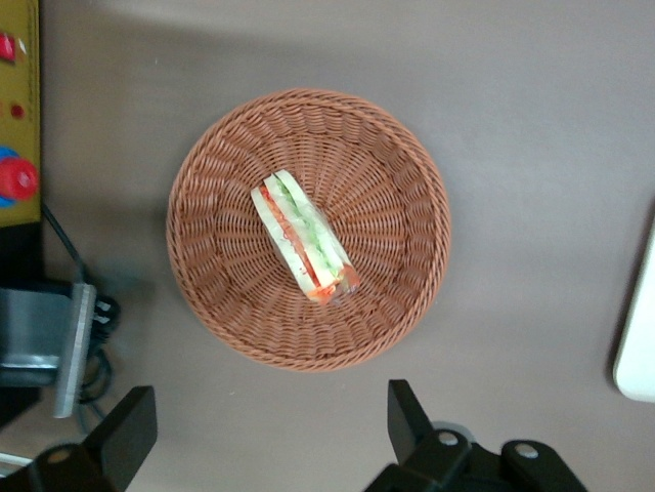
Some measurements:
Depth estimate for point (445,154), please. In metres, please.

0.445 metres

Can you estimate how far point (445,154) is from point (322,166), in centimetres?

13.9 centimetres

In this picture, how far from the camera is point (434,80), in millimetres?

431 millimetres

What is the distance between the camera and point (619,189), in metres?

0.451 metres

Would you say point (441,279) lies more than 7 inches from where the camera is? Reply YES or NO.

YES

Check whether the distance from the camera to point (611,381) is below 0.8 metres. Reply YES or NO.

YES

